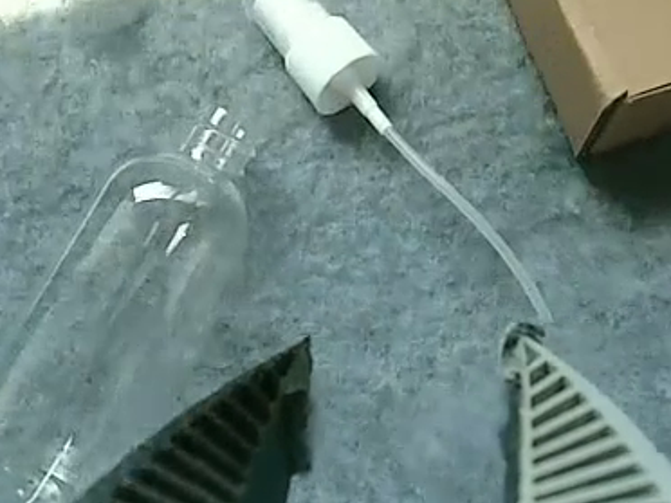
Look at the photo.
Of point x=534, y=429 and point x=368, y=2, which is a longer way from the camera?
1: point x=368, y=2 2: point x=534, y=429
1: point x=368, y=2
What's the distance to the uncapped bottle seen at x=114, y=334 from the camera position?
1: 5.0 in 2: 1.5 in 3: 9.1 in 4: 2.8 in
3: 9.1 in
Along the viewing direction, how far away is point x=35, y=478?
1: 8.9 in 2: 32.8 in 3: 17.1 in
1: 8.9 in
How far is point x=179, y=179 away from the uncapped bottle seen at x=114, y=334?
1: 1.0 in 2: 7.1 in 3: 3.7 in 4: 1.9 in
4: 1.9 in
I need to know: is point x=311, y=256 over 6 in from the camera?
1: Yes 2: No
1: Yes
